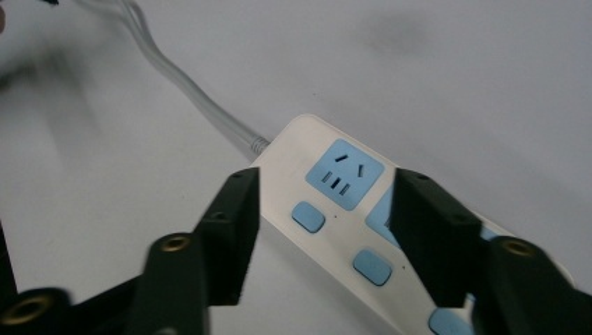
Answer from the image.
pixel (168,251) or pixel (381,289) farther away: Pixel (381,289)
pixel (429,265) z distance from camera: 8.1 cm
range to pixel (46,90): 31.0 cm
